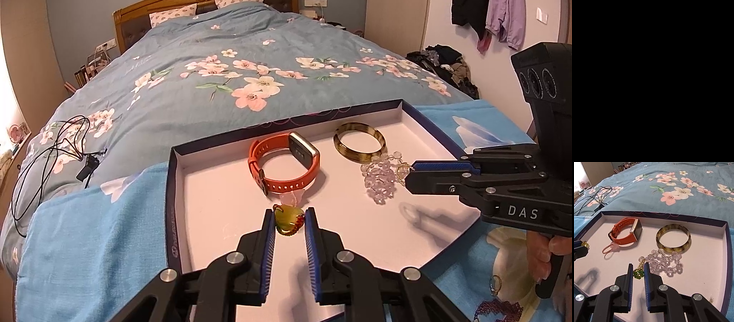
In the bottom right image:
Operator: I need to know: is the point at (589, 277) over 100 millimetres from the camera? Answer yes or no.
Robot: yes
Operator: Check whether the distance from the camera to the point at (659, 265) is below 320 millimetres. Answer yes or no.
Robot: yes
Operator: Checking: how far is the green gem pendant at (638, 273) from my camera right now? Tell me briefly.
Robot: 126 millimetres.
Operator: What depth would a depth sensor at the camera report for the point at (615, 298)? Tell me briefly.
Robot: That's 69 millimetres.
Operator: Compare the depth of the point at (662, 170) and the point at (598, 250); which is closer to the camera? Tell me briefly.
Robot: The point at (598, 250) is closer.
Operator: What's the distance to the point at (580, 182) from the camera position? Tell me briefly.
Robot: It's about 1903 millimetres away.
Operator: Tell me how far into the scene the point at (593, 299) sits, measured from the camera. Tell me briefly.
Robot: Roughly 68 millimetres.
Operator: Estimate, in the real 3D scene, the distance from the green gem pendant at (638, 273) to the point at (589, 277). Tell me briefly.
Robot: Somewhere around 112 millimetres.
